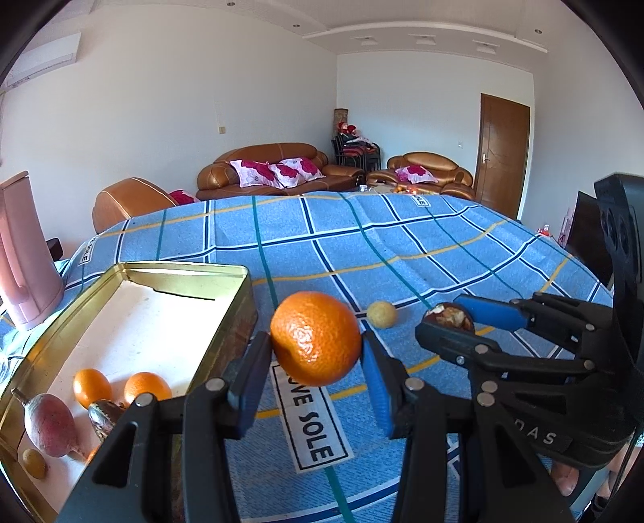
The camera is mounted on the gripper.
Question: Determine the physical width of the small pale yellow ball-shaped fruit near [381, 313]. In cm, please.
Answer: 2.8

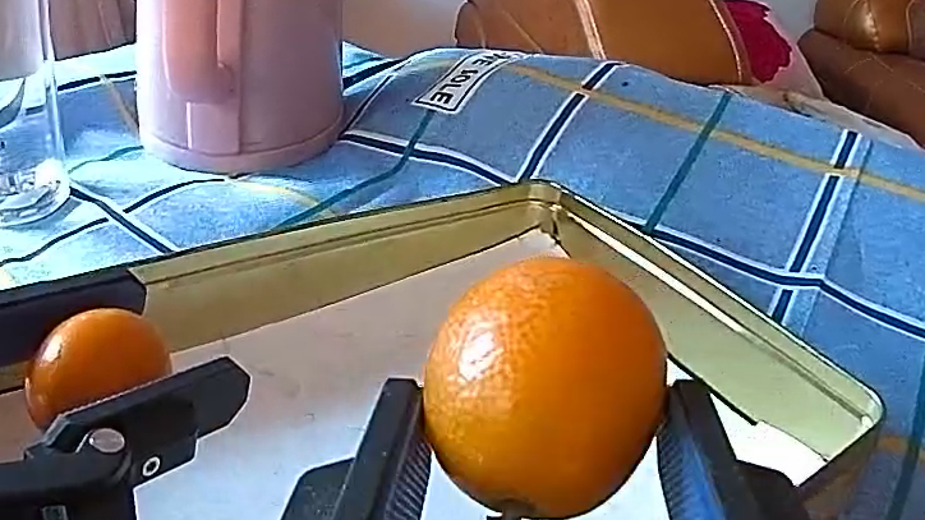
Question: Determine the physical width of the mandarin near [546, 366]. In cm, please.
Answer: 3.7

